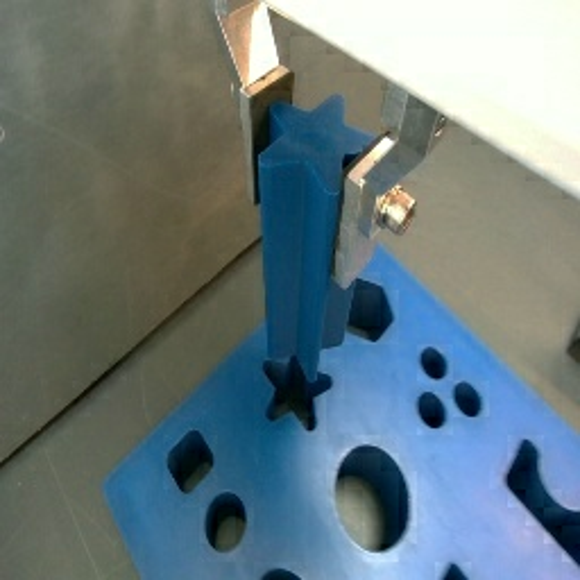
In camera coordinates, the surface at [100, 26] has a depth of 260mm.
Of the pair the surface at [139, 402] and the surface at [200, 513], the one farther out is the surface at [139, 402].
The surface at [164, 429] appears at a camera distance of 214mm.
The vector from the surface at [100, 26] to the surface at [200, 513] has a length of 264mm.
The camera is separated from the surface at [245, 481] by 202mm.
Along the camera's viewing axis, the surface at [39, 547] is 226mm out.
